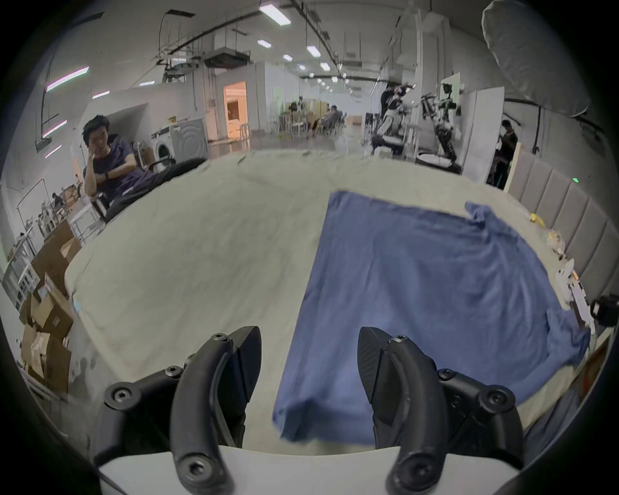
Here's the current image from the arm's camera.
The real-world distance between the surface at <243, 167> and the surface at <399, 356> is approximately 80 centimeters.
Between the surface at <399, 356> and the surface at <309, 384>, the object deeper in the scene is the surface at <309, 384>.
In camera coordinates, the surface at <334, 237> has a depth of 32 centimeters.
